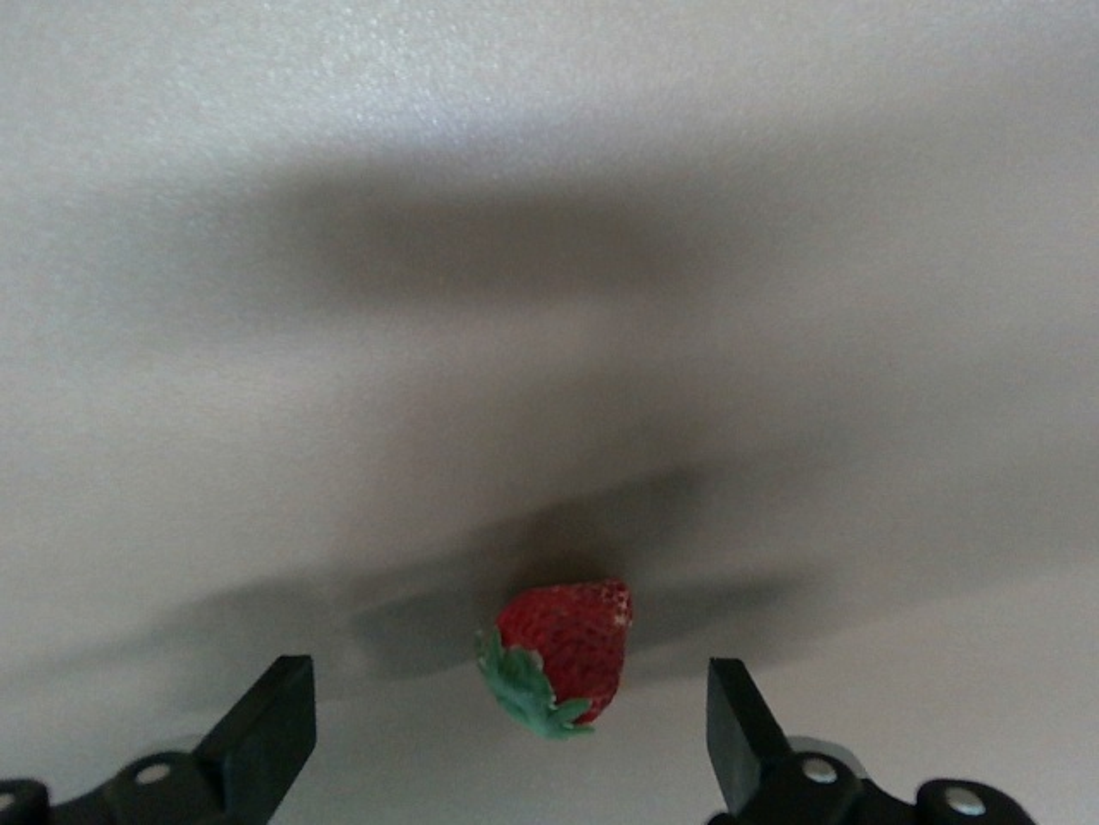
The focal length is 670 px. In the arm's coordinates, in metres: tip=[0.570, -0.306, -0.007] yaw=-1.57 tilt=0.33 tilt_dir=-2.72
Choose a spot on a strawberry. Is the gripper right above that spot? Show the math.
Strawberry: pixel (552, 657)
Where the gripper would land: (513, 671)
Error right in the image ≈ 0.007 m
Error up in the image ≈ 0.024 m
Image right, in the arm's axes = (cos(yaw), sin(yaw)) = (cos(-1.57), sin(-1.57)) = (0.001, -1.000)
Image up, in the arm's axes = (-sin(yaw), cos(yaw)) = (1.000, 0.001)
Move = error right × image right + error up × image up = 0.007 × (0.001, -1.000) + 0.024 × (1.000, 0.001) = (0.024, -0.007) m
Goal = tip + move = (0.570, -0.306) + (0.024, -0.007) = (0.594, -0.313) m
Distance to move = √(0.024² + (-0.007)²) = 0.025 m
Lined up (within 0.02 m)? 0.025 ≥ 0.02, so no
